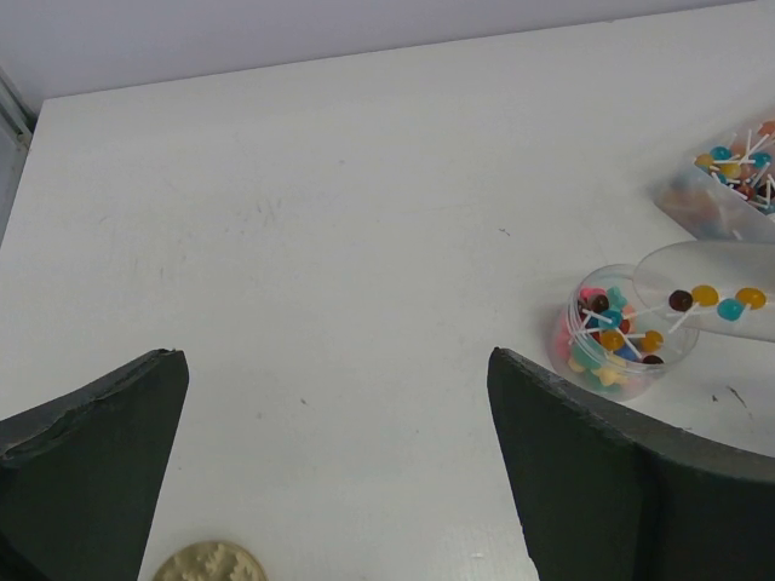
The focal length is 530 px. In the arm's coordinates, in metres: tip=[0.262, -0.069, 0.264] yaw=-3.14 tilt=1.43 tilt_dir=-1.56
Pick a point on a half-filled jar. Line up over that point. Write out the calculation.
Half-filled jar: pixel (613, 350)
Going straight down, the gripper lands at: (362, 512)
Gap right in the picture: about 0.179 m
Gap up in the picture: about 0.098 m
Picture right, in the arm's axes = (cos(yaw), sin(yaw)) = (cos(-3.14), sin(-3.14)) = (-1.000, -0.002)
Picture up, in the arm's axes = (-sin(yaw), cos(yaw)) = (0.002, -1.000)
Move = gap right * picture right + gap up * picture up = 0.179 * (-1.000, -0.002) + 0.098 * (0.002, -1.000) = (-0.179, -0.098) m
New position = tip + move = (0.262, -0.069) + (-0.179, -0.098) = (0.083, -0.167) m
Length of the move = sqrt((-0.179)^2 + (-0.098)^2) = 0.204 m
Lined up before the move (within 0.02 m)? 0.204 >= 0.02, so no
